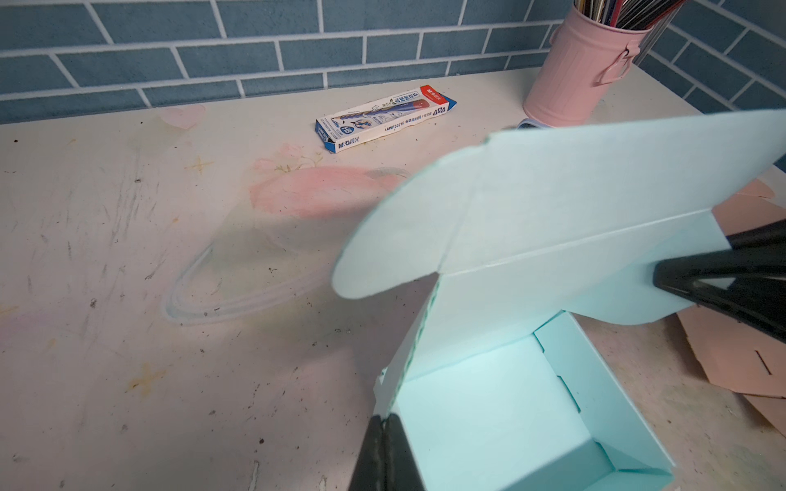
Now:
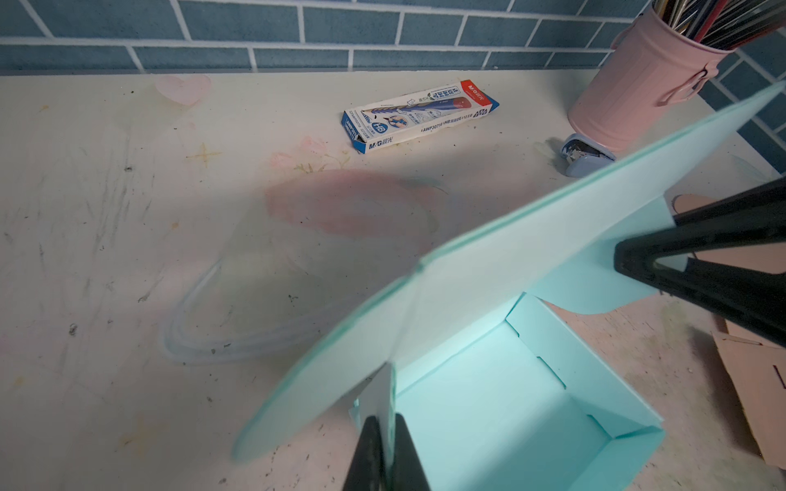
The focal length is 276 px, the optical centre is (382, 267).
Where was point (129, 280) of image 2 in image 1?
[137, 264]
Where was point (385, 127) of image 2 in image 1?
[351, 129]
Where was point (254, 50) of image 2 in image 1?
[242, 81]
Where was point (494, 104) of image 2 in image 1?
[451, 103]
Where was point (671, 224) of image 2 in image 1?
moved
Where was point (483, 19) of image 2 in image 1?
[438, 34]
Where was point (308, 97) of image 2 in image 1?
[287, 113]
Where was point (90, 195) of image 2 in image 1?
[107, 202]
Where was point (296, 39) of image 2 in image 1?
[276, 68]
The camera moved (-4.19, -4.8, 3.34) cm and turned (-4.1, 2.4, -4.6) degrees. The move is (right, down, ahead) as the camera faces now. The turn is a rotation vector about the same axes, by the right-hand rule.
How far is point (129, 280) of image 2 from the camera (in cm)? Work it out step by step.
Same point in image 1: (137, 264)
Lens distortion: small
Without the rotation = (137, 264) rotated by (4.1, -2.4, 4.6) degrees = (116, 223)
Disparity in y = 223 - 280 = -57 px
Pixels from centre = 223 - 267 = -44 px
Depth = (focal length * move down - pixels from centre * move ahead) / disparity = (276 * (-4.8) - (-44) * 3.34) / (-57) = (-1324.8 - (-146.96)) / (-57) = -1177.84 / (-57) = 20.7 cm
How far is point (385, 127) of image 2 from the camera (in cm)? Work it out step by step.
Same point in image 1: (351, 129)
Lens distortion: small, but non-square pixels can throw off triangulation
Estimated depth ≈ 30.0 cm
